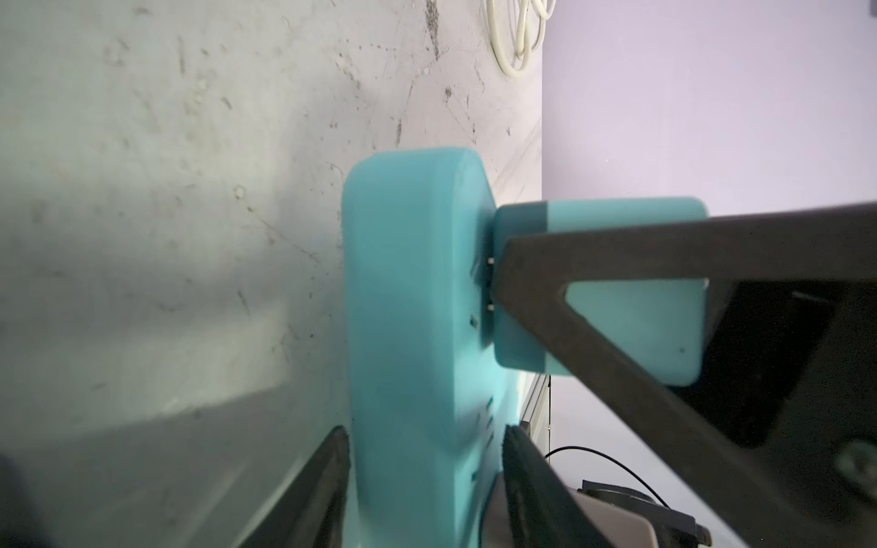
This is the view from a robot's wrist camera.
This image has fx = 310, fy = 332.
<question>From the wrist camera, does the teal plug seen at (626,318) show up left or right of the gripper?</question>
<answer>Right.</answer>
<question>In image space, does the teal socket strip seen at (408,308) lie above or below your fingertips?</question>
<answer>Above.</answer>
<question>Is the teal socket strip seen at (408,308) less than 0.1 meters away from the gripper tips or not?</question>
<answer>Yes.</answer>
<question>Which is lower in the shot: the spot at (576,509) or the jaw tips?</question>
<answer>The spot at (576,509).</answer>
